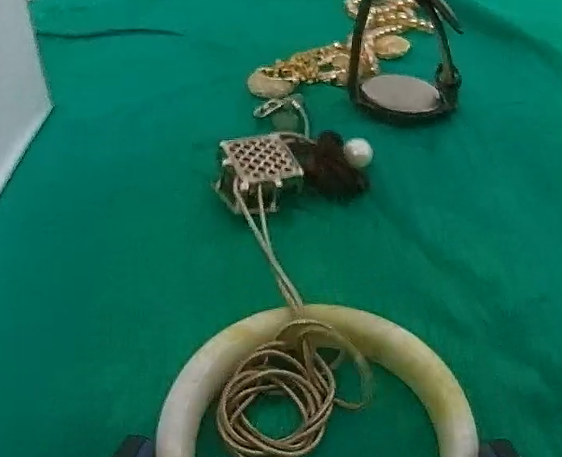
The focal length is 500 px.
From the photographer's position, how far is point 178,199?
17.9 cm

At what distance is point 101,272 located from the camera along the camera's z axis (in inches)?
6.07

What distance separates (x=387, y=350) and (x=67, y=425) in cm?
8.7

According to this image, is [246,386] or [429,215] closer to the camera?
[246,386]

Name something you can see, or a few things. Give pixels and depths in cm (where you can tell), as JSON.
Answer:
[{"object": "coiled gold chain", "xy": [275, 416]}, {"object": "square lattice pendant", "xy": [258, 159], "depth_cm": 17.5}, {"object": "black watch", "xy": [404, 91], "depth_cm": 22.0}, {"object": "pearl", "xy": [359, 151], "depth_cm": 18.1}, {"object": "gold bead necklace", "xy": [311, 68]}]

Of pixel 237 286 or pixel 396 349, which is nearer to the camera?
pixel 396 349

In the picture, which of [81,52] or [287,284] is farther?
[81,52]

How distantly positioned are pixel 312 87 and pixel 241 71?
4.2 cm

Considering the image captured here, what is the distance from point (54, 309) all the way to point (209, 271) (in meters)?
0.051

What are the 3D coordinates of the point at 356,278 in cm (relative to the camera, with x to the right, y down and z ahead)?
(2.3, 1.5, 14.9)

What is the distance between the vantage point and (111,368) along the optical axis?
129 millimetres

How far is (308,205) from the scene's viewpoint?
0.173m

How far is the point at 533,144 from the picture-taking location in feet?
0.667

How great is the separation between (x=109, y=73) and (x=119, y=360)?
0.187 metres

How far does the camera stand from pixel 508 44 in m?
0.277

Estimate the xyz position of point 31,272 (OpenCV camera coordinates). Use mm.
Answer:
(-86, 12, 156)

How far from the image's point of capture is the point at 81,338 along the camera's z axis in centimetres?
13.6

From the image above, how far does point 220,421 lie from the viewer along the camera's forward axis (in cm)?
11.3
